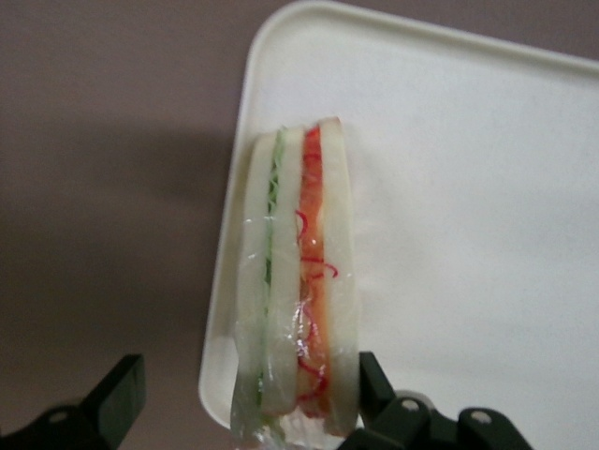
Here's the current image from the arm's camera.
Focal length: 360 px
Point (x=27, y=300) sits 0.243 m from the camera.
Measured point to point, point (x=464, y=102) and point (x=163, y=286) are 0.211 m apart.
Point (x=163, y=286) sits 0.236 m from the camera.
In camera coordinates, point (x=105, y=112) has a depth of 0.208 m.
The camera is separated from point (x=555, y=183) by 0.205 m.
